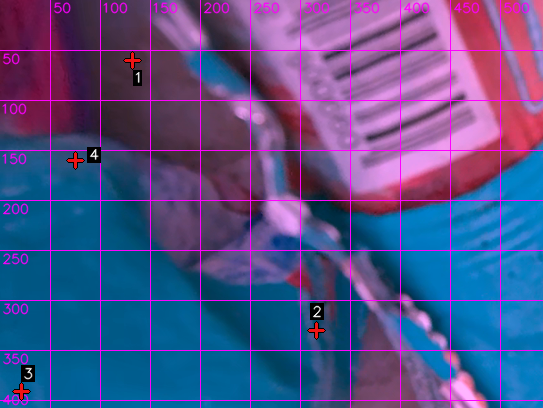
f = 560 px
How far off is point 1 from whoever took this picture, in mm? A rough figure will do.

118 mm

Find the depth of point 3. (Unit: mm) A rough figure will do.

82 mm

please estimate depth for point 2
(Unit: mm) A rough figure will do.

96 mm

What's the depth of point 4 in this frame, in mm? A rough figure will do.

95 mm

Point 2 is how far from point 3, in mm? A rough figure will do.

36 mm

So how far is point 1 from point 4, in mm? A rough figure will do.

29 mm

